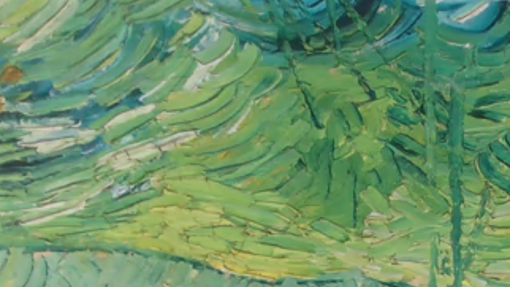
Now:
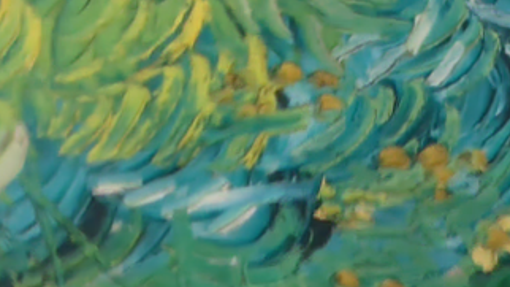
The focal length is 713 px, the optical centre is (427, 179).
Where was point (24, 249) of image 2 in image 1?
[313, 19]
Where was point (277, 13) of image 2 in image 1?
out of view
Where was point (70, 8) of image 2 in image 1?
out of view
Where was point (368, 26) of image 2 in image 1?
out of view
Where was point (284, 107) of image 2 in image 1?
out of view
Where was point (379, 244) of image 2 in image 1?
out of view
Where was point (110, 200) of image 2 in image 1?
out of view
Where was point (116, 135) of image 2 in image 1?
out of view
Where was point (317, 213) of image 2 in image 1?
out of view
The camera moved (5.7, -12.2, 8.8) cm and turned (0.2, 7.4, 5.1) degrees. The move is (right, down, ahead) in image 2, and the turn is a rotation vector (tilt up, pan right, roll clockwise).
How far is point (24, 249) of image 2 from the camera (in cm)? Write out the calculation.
Match in image 1: (313, 19)
Lens distortion: small
Corrected for the turn = (313, 19) rotated by (-0.2, -7.4, -5.1) degrees = (202, 32)
Parallax in y = 32 - 249 = -217 px
Pixels from centre = 32 - 179 = -147 px
Depth = (focal length · move down - pixels from centre · move ahead) / parallax = (713 · (-12.2) - (-147) · 8.8) / (-217) = (-8698.6 - (-1293.6)) / (-217) = -7405 / (-217) = 34.1 cm
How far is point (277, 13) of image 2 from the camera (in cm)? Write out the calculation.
Match in image 1: out of view, so can't triangulate
Depth ≈ 36.0 cm
